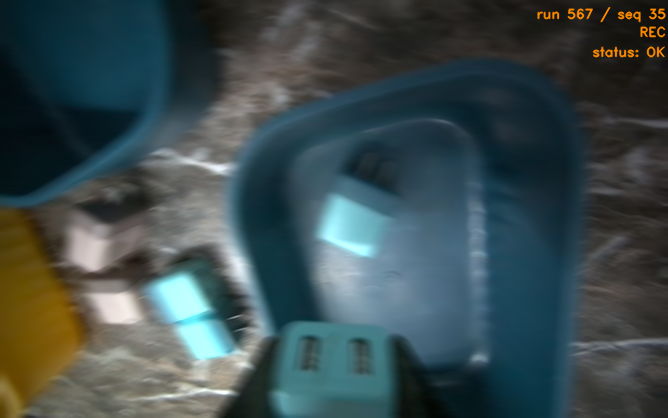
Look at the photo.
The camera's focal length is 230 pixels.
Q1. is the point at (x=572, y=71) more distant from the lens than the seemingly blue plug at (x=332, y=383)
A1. Yes

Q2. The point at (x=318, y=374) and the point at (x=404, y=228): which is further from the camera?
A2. The point at (x=404, y=228)

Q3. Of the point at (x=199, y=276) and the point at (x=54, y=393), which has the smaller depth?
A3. The point at (x=199, y=276)

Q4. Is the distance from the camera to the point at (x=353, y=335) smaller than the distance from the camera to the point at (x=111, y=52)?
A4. Yes

